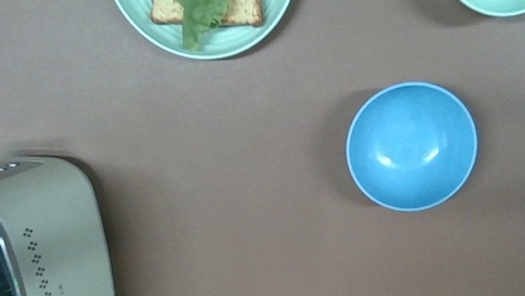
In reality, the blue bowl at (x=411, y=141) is 13 cm wide.
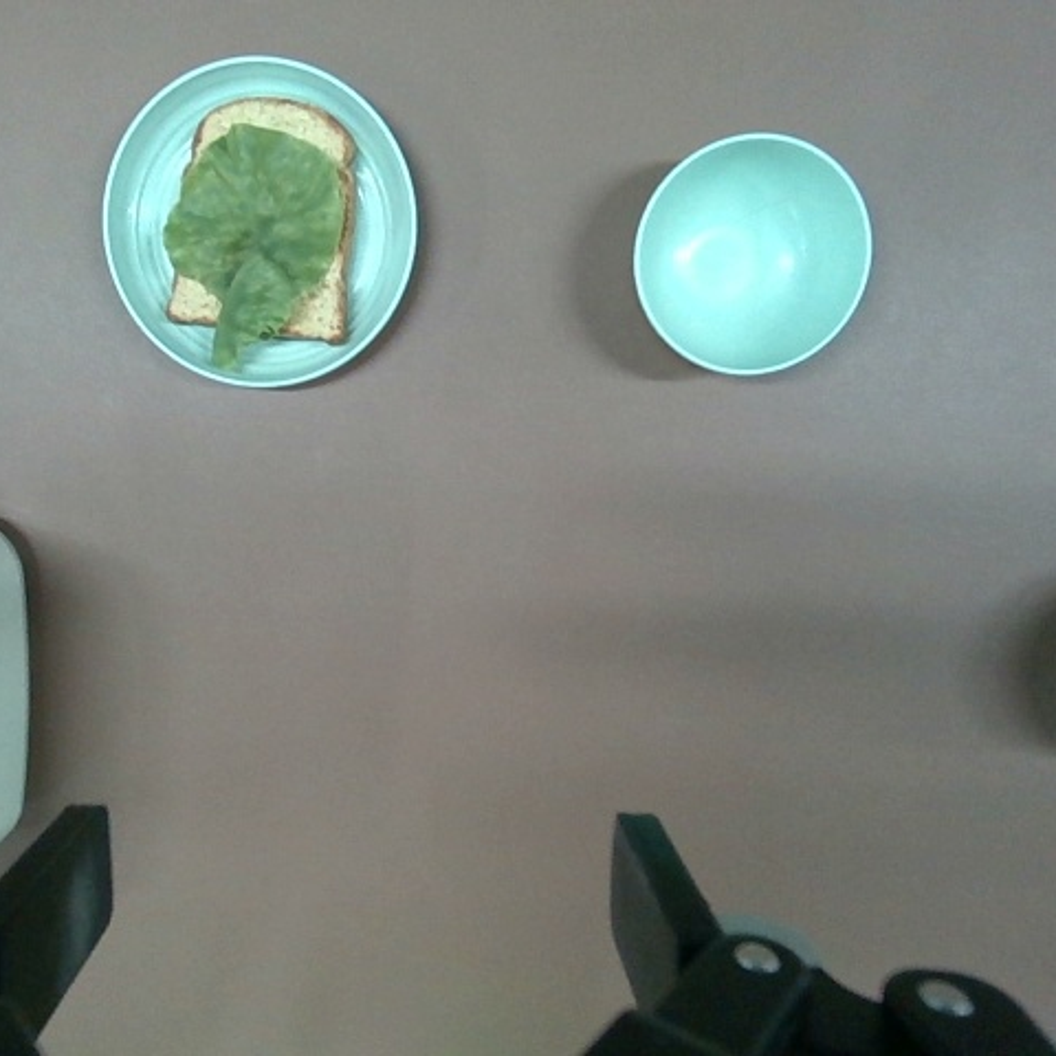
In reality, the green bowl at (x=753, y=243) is 13 cm wide.
